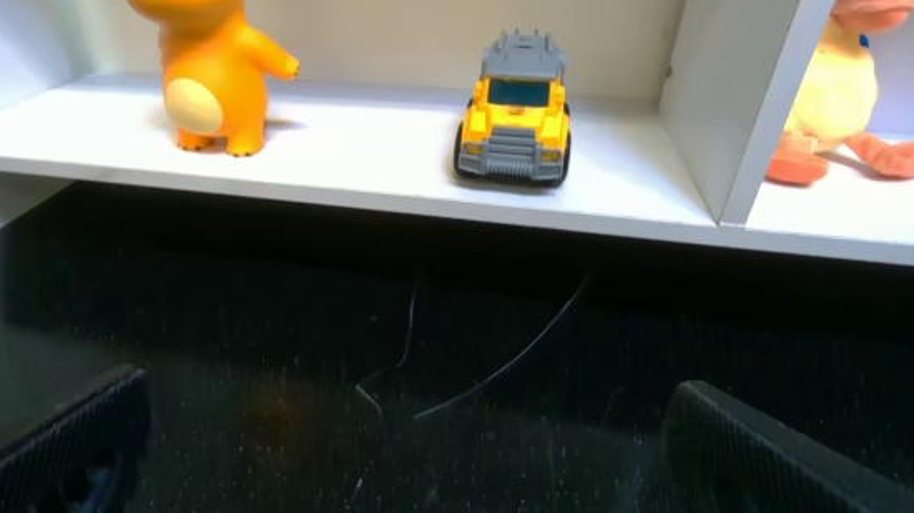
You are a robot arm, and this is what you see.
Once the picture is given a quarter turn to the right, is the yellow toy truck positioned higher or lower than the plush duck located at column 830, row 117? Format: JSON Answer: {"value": "higher"}
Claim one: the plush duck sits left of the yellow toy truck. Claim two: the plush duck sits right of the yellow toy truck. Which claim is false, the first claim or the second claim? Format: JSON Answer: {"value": "the first claim"}
